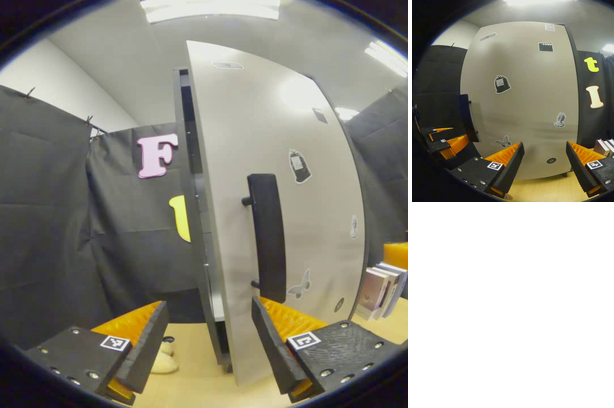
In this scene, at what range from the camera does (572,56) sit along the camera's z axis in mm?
227

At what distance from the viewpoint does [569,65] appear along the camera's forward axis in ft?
0.76

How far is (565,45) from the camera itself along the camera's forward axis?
0.23m

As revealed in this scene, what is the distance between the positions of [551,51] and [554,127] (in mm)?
297

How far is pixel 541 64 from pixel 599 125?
0.94m

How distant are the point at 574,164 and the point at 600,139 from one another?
510mm

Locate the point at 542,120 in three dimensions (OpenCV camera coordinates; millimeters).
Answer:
(90, 68, 258)

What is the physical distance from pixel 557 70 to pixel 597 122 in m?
0.85

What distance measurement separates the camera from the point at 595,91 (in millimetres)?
656

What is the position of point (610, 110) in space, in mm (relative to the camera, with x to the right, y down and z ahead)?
(984, 116, 498)

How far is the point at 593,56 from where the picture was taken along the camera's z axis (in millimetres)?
739

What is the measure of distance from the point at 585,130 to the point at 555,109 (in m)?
0.73

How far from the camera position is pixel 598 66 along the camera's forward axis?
679 millimetres

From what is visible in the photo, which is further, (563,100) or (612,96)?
(612,96)

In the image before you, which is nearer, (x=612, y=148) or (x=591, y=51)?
(x=612, y=148)

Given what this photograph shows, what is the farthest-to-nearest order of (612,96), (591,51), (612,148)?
(591,51)
(612,96)
(612,148)

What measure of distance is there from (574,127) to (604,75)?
1.08 m

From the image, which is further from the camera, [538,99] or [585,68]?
[585,68]

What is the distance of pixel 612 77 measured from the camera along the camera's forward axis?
1.626 ft

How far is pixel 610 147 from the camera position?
0.17 meters

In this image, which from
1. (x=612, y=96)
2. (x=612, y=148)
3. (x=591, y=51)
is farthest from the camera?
(x=591, y=51)

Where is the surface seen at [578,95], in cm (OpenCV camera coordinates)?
(21.2, -2.4, 23.2)

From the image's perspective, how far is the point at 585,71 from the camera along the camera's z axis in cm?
77.8
